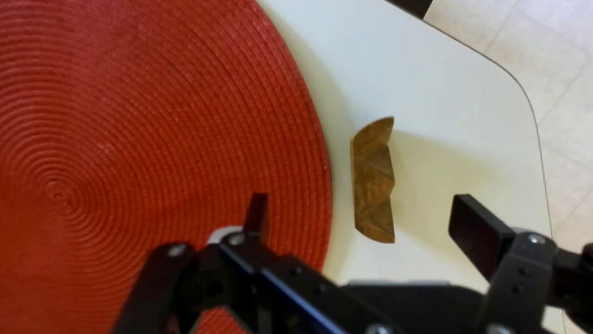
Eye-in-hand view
The point at (574, 207) vs the point at (475, 174): is the first one farther from the camera? Write 1 for yes and 0 for no.
1
depth from camera for the red placemat at (185, 116)
0.217 metres.
How far off is the point at (203, 290) from whoever took this picture?
0.112 metres.
